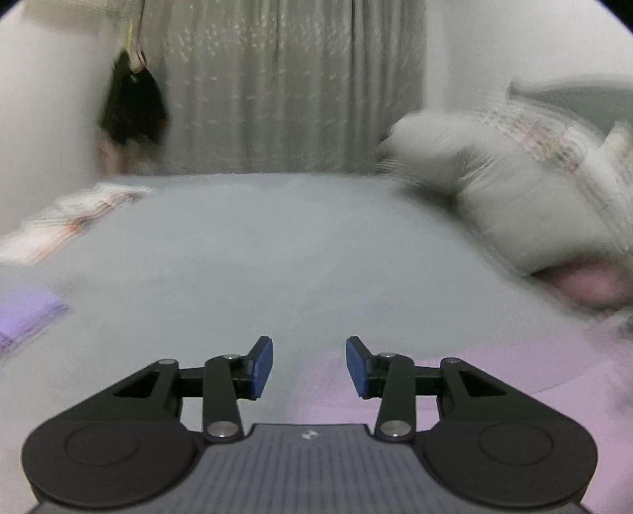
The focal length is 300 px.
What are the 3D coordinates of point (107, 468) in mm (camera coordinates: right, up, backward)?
(-40, -39, -39)

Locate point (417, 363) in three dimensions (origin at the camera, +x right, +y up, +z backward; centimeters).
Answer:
(11.9, -9.7, -29.5)

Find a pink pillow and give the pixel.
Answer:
(589,283)

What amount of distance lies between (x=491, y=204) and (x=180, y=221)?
69.3cm

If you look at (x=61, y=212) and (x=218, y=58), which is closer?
(x=61, y=212)

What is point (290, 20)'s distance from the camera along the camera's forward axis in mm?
1498

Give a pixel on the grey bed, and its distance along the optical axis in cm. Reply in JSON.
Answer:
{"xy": [276, 245], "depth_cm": 55.0}

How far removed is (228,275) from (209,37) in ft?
6.857

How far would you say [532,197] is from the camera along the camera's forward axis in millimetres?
419

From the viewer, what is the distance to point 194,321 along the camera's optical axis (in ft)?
1.130

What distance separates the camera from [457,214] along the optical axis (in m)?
0.827

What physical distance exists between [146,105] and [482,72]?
90.06 inches

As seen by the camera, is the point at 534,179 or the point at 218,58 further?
the point at 218,58

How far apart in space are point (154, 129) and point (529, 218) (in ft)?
7.568

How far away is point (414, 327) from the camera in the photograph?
353mm

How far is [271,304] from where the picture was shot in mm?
385

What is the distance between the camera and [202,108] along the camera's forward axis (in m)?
1.800

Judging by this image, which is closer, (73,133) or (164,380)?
(164,380)

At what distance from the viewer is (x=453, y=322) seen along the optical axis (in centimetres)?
36.1
